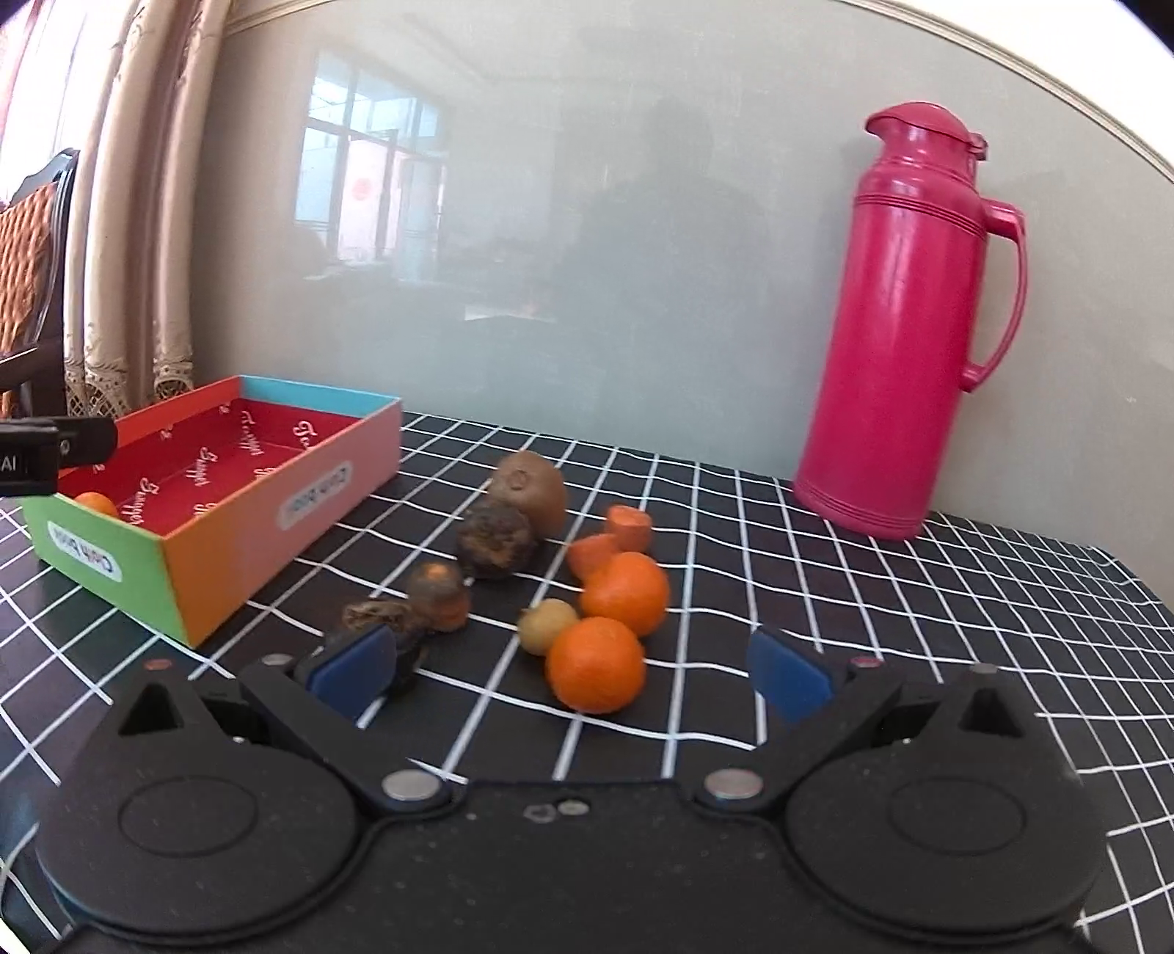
Suppose the image is mirrored top-to-bottom; is the kiwi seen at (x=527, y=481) then positioned lower in it than the orange seen at (x=596, y=667)?
yes
Imagine walking toward the camera from a point far beyond both objects along its line of sight. Which would you reach first, the kiwi or the orange seen at (x=596, y=667)?
the kiwi
Suppose one were moved onto the camera's line of sight to the other, both keeping their distances. Which of the kiwi or the orange seen at (x=596, y=667) would do the blocking?
the orange
Is the colourful box seen at (x=226, y=478) closer to the image's right edge than to its left edge?
no
